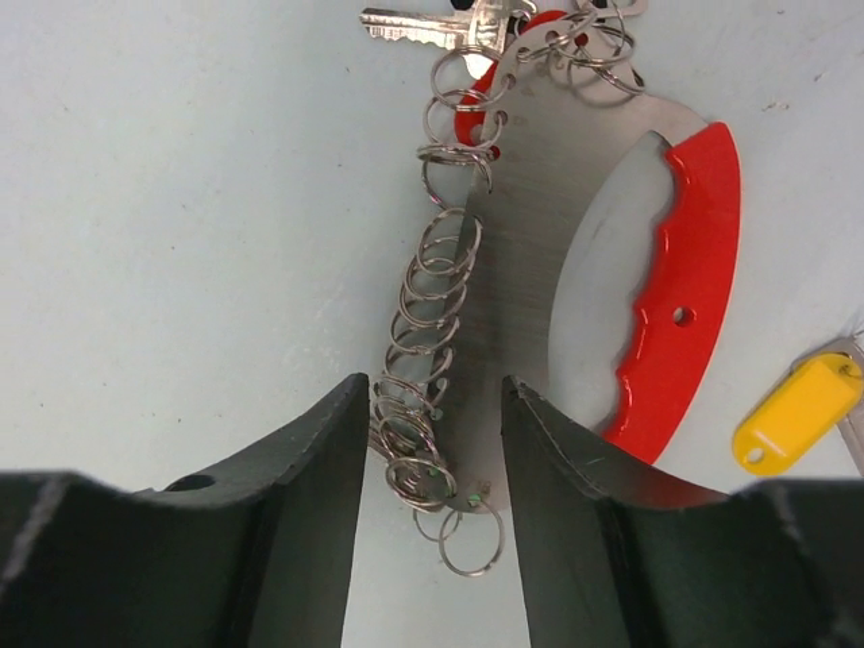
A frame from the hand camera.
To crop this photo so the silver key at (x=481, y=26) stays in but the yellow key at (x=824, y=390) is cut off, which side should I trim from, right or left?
right
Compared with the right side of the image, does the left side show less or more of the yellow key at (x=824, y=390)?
less
